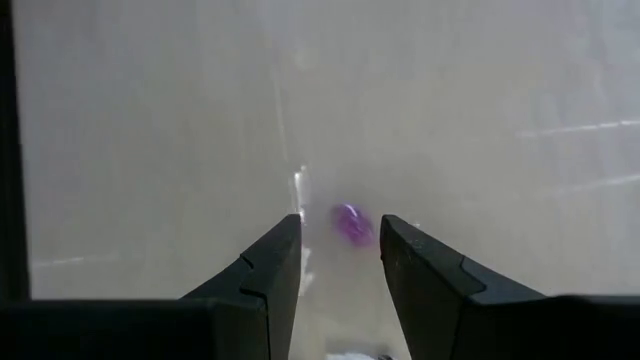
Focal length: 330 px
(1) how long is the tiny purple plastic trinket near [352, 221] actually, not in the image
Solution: Roughly 2.5 cm at its longest.
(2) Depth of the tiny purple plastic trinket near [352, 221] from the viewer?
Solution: 15.9 cm from the camera.
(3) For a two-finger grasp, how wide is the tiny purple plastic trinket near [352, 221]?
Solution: Somewhere near 1.5 cm.
